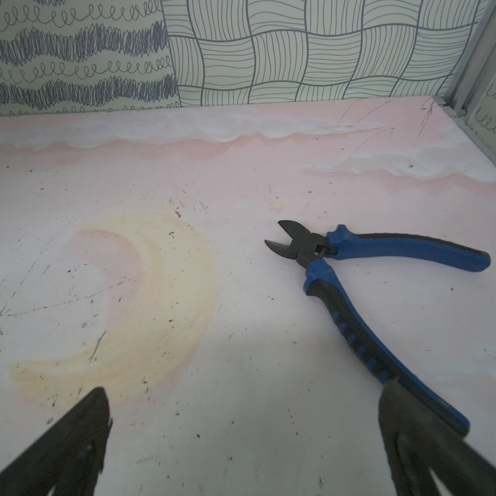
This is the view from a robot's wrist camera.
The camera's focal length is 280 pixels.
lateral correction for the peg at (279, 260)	No peg in this image
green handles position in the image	Green handles not found
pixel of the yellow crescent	(170, 301)
